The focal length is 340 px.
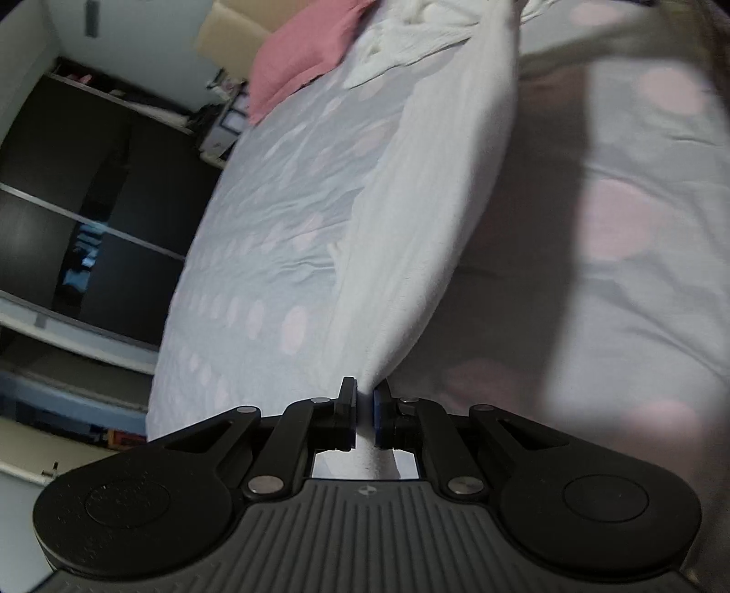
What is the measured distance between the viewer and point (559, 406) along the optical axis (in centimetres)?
19.2

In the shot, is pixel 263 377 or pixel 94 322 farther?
pixel 94 322

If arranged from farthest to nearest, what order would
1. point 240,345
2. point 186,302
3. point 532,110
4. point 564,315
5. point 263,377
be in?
1. point 186,302
2. point 240,345
3. point 263,377
4. point 532,110
5. point 564,315

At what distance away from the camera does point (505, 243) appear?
262 mm

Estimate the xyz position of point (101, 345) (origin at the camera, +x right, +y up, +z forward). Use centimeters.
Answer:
(-184.4, -27.9, 182.5)

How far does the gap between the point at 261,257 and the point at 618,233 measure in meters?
0.61

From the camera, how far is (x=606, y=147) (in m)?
0.21

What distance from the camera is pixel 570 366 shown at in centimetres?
19.5

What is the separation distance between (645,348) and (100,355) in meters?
2.64

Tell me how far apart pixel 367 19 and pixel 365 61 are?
39.2 centimetres

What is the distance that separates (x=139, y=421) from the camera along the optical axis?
286.9 centimetres

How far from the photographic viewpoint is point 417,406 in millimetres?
103

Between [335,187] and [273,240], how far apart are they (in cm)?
19.6

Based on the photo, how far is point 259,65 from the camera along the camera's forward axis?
41.00 inches

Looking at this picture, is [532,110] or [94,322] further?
[94,322]

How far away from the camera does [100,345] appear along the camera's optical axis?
71.56 inches

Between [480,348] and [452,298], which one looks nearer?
[480,348]

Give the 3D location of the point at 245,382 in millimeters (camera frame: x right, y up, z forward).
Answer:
(-208, -133, 543)

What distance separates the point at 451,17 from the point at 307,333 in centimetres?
53.7

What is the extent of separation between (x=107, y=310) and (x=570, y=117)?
8.574ft

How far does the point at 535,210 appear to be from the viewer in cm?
24.9

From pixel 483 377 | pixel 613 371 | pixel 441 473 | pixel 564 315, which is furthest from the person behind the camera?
pixel 483 377

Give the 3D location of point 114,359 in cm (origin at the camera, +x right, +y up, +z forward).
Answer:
(-177.8, -38.4, 188.6)
